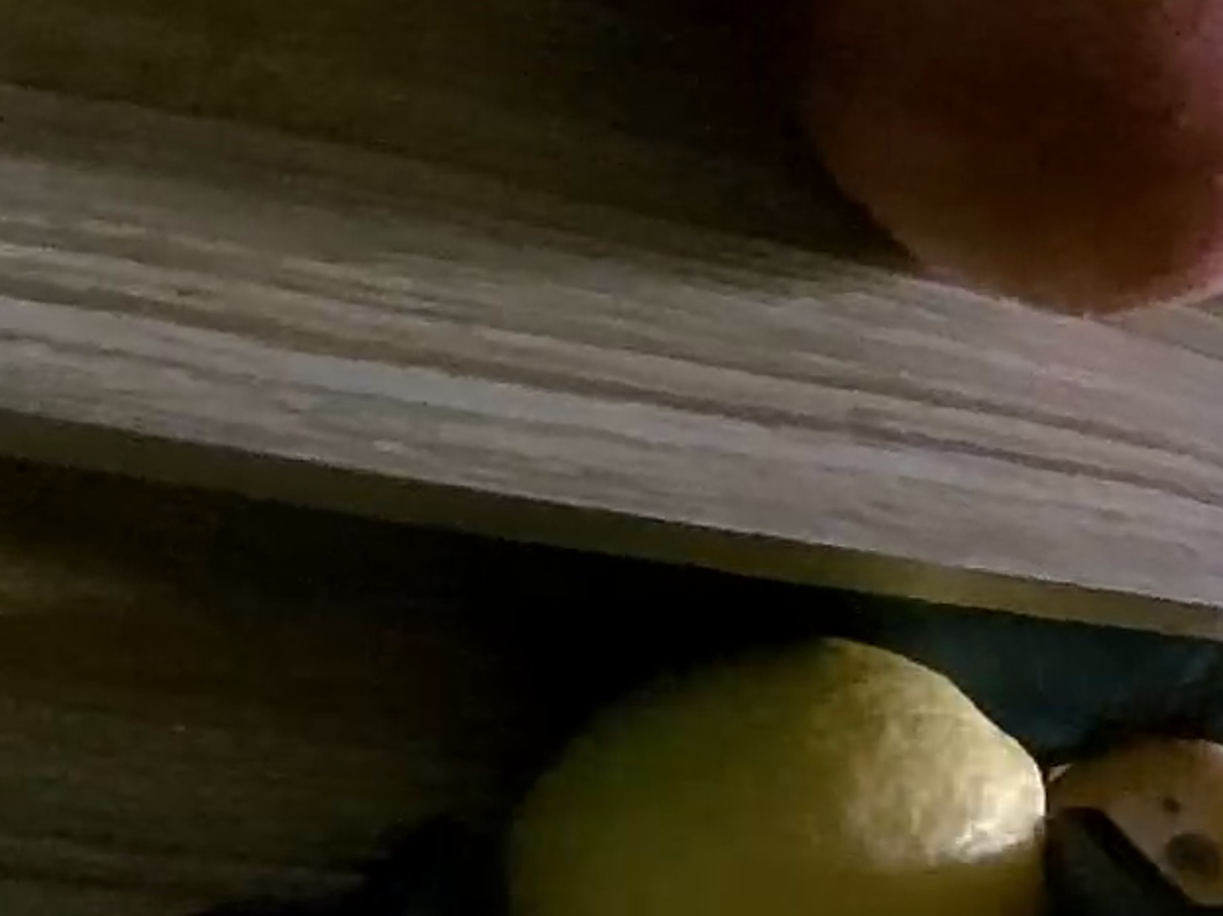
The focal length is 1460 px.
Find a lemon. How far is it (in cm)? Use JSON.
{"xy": [777, 867], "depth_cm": 13.1}
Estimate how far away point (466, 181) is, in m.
0.120
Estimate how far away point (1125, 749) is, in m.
0.176
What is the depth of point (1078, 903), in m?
0.129
